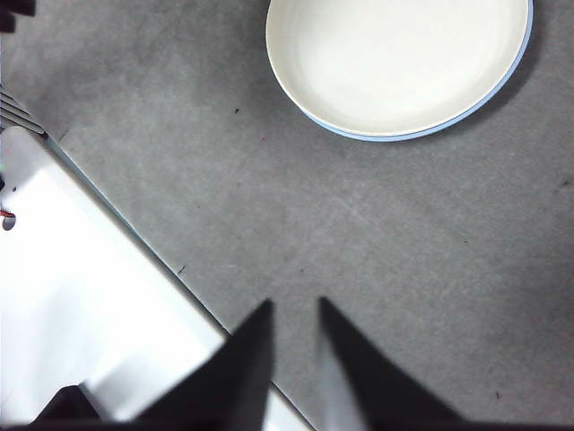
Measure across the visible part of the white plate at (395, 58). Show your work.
Real size ~ 18.5 cm
Opposite edges: (273, 70), (514, 70)
Apparent size = 514 - 273 = 241 px
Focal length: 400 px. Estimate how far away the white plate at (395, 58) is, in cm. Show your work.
Depth = focal length * real size / apparent size = 400 * 18.5 / 241 = 30.7 cm
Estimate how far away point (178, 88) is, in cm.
41.4
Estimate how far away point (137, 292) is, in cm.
37.1
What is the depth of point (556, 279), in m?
0.275
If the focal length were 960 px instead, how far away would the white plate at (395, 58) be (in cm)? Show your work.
Depth = focal length * real size / apparent size = 960 * 18.5 / 241 = 73.7 cm
